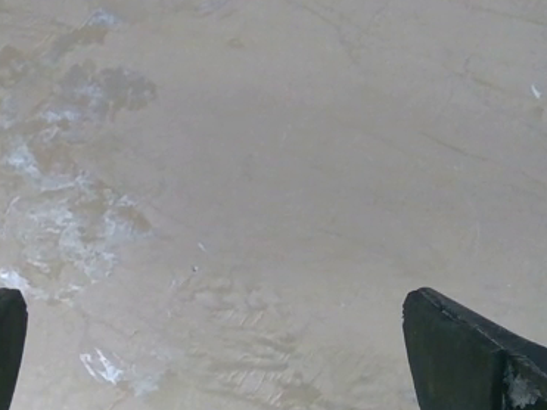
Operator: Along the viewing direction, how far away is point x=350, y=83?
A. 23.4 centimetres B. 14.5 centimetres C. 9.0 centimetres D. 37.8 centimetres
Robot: D
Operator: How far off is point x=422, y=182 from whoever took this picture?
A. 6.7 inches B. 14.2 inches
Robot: B
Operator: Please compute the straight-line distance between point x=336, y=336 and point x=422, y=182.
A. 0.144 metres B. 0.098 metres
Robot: B
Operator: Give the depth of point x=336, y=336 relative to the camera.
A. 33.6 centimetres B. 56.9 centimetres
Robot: A
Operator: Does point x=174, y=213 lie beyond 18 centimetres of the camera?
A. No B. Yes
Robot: B
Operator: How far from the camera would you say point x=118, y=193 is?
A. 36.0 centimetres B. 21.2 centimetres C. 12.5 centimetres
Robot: A
